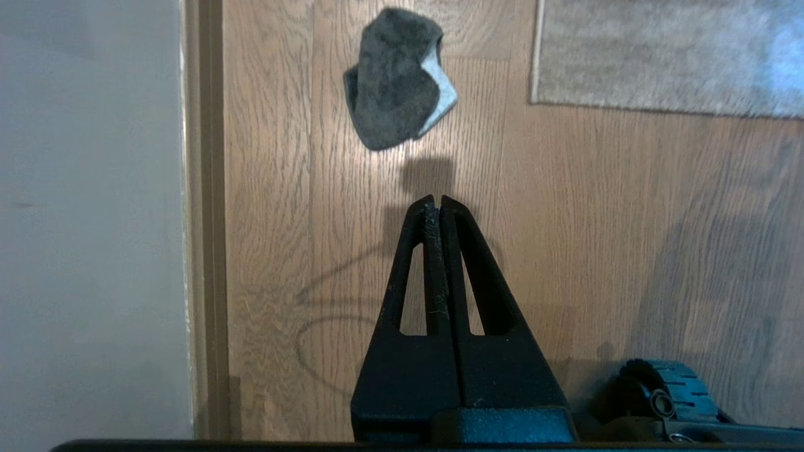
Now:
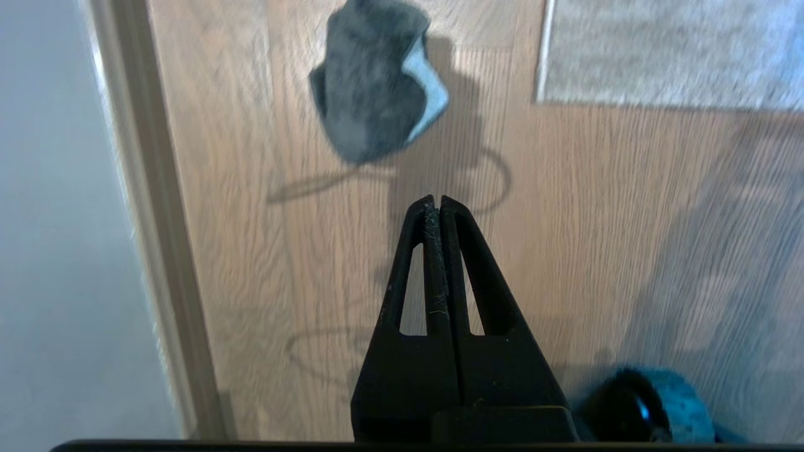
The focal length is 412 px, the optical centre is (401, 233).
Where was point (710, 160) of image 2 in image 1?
[685, 158]
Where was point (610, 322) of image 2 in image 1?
[609, 315]
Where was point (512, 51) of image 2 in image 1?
[510, 61]
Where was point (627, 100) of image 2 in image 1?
[607, 102]
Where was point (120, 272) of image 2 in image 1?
[169, 221]
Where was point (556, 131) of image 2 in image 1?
[549, 129]
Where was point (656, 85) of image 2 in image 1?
[630, 90]
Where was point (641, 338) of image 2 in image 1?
[641, 333]
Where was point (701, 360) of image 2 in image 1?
[702, 359]
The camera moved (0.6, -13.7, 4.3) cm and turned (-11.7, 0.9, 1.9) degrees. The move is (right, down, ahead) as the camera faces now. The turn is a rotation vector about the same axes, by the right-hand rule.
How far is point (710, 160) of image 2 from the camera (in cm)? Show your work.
In image 1: (685, 158)
Lens distortion: small
With the camera's turn undone = (685, 158) rotated by (11.7, -0.9, -1.9) degrees = (689, 58)
Disparity in y = 58 − 160 = -102 px
Pixels from centre = 58 − 233 = -175 px
Depth = (focal length × move down − pixels from centre × move ahead) ÷ disparity = (412 × (-13.7) − (-175) × 4.3) ÷ (-102) = (-5644.4 − (-752.5)) ÷ (-102) = -4891.9 ÷ (-102) = 48.0 cm
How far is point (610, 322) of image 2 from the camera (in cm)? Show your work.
In image 1: (609, 315)
Lens distortion: small
With the camera's turn undone = (609, 315) rotated by (11.7, -0.9, -1.9) degrees = (599, 223)
Disparity in y = 223 − 322 = -99 px
Pixels from centre = 223 − 233 = -10 px
Depth = (focal length × move down − pixels from centre × move ahead) ÷ disparity = (412 × (-13.7) − (-10) × 4.3) ÷ (-99) = (-5644.4 − (-43)) ÷ (-99) = -5601.4 ÷ (-99) = 56.6 cm
